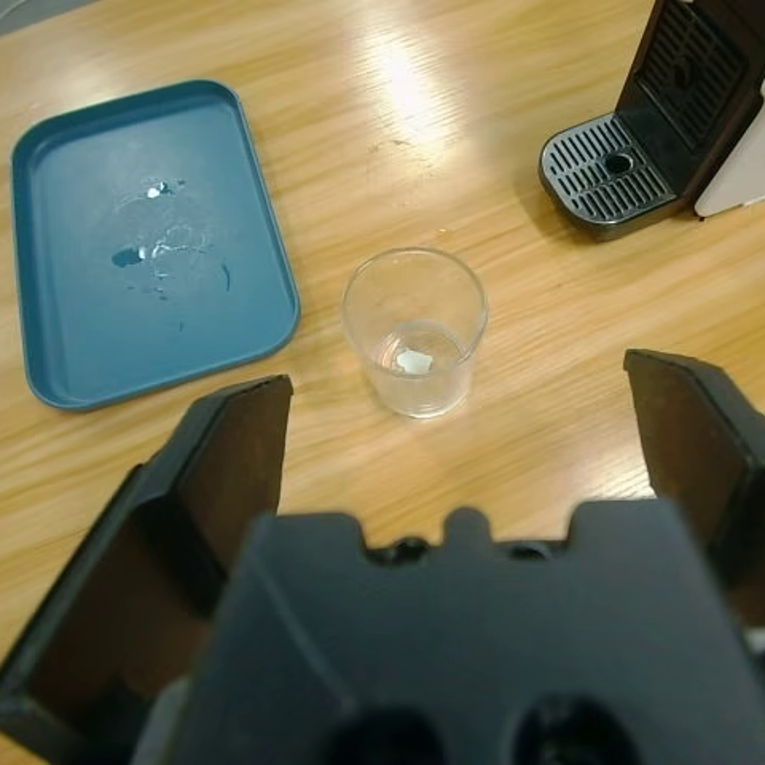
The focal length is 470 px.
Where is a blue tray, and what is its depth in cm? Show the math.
Position in the image: (133, 241)
Edge pixels: (18, 279), (270, 203)
Apparent size = √((270 - 18)² + (279 - 203)²) = 263 px
Physical size ≈ 17.2 cm
Distance = focal length × physical size / apparent size = 470 × 17.2 / 263 = 30.7 cm
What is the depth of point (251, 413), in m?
0.101
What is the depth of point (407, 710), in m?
0.041
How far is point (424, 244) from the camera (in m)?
0.336
